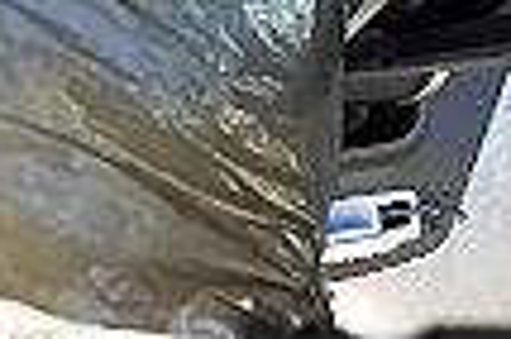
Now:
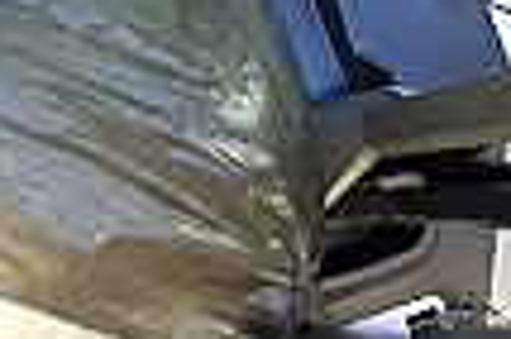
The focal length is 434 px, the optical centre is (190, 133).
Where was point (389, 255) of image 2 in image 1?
[375, 143]
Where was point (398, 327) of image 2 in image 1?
[370, 214]
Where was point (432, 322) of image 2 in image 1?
[402, 213]
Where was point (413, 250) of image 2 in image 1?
[399, 141]
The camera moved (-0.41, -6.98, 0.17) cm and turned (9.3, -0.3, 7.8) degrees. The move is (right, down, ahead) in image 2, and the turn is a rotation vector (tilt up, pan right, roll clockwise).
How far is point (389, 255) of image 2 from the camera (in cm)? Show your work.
Match in image 1: (375, 143)
Lens distortion: small
With the camera's turn undone = (375, 143) rotated by (-9.3, 0.3, -7.8) degrees = (384, 188)
Shift in y = 188 - 255 = -67 px
Pixels from centre = 188 - 133 = 55 px
Depth = (focal length · move down - pixels from centre · move ahead) / shift = (434 · (-6.98) - 55 · 0.17) / (-67) = (-3029.32 - 9.35) / (-67) = -3038.67 / (-67) = 45.4 cm
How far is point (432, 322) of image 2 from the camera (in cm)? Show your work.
Match in image 1: (402, 213)
Lens distortion: small
With the camera's turn undone = (402, 213) rotated by (-9.3, 0.3, -7.8) degrees = (427, 257)
Shift in y = 257 - 322 = -65 px
Pixels from centre = 257 - 133 = 124 px
Depth = (focal length · move down - pixels from centre · move ahead) / shift = (434 · (-6.98) - 124 · 0.17) / (-65) = (-3029.32 - 21.08) / (-65) = -3050.4 / (-65) = 46.9 cm
